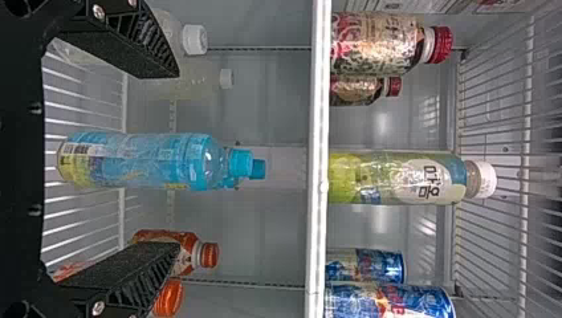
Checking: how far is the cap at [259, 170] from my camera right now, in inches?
16.9 in
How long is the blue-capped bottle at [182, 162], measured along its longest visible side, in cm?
20.7 cm
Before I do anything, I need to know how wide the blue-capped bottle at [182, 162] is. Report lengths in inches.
2.3 in
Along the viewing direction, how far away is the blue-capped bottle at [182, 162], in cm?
29.6 cm
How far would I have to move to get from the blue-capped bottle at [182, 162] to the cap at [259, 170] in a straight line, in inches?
5.9 in
